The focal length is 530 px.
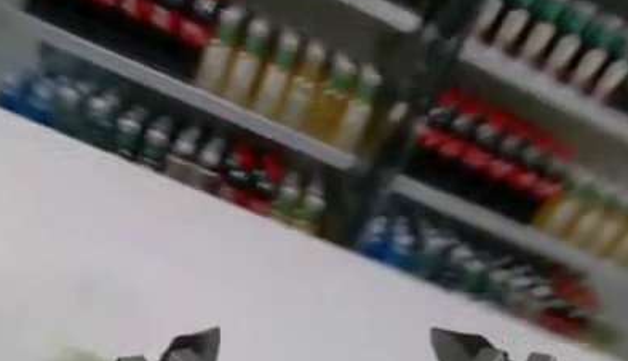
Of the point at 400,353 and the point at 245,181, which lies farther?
the point at 245,181

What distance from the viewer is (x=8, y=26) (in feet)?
3.942

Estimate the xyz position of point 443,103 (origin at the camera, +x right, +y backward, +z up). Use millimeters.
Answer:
(316, -1318, 188)

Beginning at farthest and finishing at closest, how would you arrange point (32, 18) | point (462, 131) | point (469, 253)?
point (469, 253)
point (462, 131)
point (32, 18)

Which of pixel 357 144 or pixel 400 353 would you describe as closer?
pixel 400 353

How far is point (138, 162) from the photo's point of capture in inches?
51.84

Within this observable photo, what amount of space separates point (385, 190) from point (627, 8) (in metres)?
0.885

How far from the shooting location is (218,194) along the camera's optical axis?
1.355 m

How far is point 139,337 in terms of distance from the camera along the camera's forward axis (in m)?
0.363

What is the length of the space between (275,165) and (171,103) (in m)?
0.360

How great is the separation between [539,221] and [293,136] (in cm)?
71.3

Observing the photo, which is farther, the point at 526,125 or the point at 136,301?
the point at 526,125

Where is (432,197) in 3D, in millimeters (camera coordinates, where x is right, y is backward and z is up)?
(300, -1353, -44)

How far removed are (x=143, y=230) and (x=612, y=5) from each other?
4.957 feet

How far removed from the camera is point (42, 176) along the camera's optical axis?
48.5cm

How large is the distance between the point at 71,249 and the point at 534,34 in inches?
47.91

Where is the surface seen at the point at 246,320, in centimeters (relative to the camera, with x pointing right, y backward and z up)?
(-5.6, -43.1, -11.6)

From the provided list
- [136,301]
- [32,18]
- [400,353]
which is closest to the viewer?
[136,301]

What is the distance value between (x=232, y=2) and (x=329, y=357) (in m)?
1.219

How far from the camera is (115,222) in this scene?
473mm

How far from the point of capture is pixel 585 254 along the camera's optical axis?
1.438 meters

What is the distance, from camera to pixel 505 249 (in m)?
1.644

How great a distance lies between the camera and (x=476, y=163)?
1.365m
